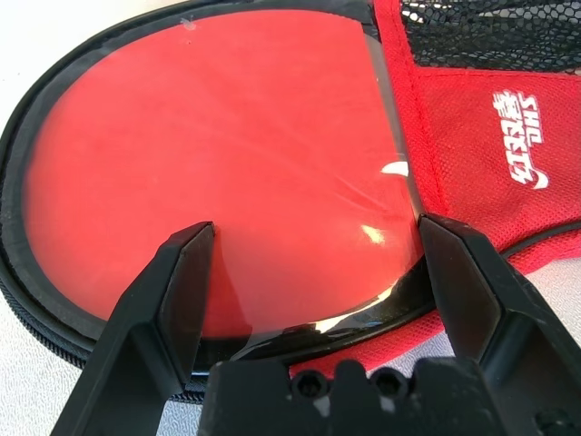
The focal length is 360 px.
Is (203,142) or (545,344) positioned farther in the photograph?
(203,142)

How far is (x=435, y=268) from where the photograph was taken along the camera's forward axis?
4.00 inches

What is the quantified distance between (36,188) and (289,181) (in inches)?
3.75

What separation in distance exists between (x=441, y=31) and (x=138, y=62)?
5.19 inches

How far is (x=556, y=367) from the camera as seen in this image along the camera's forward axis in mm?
62

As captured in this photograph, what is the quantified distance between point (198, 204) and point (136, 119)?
0.049 meters

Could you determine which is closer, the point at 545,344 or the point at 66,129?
the point at 545,344

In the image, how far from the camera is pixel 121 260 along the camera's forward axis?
12.0cm

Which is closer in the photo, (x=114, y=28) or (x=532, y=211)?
(x=532, y=211)

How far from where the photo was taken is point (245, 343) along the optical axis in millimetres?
106

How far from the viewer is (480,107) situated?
0.419 feet

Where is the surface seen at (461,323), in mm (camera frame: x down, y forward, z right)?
(25, 86, 41)

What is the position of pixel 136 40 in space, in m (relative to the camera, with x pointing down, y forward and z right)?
(-0.082, 0.162, -0.070)

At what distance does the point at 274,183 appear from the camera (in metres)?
0.127

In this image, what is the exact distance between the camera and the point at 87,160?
13.7 cm

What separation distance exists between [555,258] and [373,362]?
2.71 inches

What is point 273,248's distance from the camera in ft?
0.385
